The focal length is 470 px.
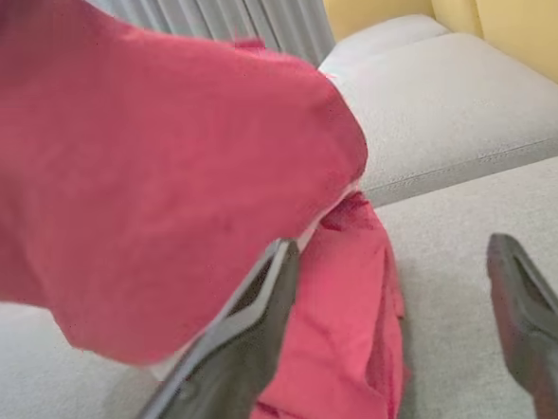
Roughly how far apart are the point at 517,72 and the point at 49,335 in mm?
770

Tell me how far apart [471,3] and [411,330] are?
1506 millimetres

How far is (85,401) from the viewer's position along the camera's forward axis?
0.335 m

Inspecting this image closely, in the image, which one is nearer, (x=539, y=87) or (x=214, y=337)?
(x=214, y=337)

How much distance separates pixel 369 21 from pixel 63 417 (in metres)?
2.647

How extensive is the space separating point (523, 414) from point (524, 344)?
0.467ft

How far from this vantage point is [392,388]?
19.6cm

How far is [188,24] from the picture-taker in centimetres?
363.3

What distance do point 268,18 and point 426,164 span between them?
323.7cm

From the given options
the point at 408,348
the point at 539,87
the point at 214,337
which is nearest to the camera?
the point at 214,337

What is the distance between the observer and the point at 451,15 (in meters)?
1.733

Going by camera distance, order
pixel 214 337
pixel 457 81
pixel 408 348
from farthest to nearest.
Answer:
pixel 457 81 > pixel 408 348 > pixel 214 337

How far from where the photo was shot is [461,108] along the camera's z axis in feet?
2.149

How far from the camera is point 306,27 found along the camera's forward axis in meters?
3.476

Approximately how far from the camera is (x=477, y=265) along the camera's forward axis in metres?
0.280

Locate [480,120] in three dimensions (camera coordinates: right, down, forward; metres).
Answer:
(0.269, -0.121, 0.591)

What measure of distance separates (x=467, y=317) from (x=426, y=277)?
5.1 centimetres

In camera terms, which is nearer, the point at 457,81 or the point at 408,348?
the point at 408,348

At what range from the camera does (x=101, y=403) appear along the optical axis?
0.324 metres

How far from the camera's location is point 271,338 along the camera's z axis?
0.297ft

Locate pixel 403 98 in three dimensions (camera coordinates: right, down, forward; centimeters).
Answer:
(21.9, -20.0, 81.0)

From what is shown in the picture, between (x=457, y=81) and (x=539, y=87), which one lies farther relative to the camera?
(x=457, y=81)

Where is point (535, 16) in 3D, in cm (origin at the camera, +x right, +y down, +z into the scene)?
(47.6, -36.7, 79.8)
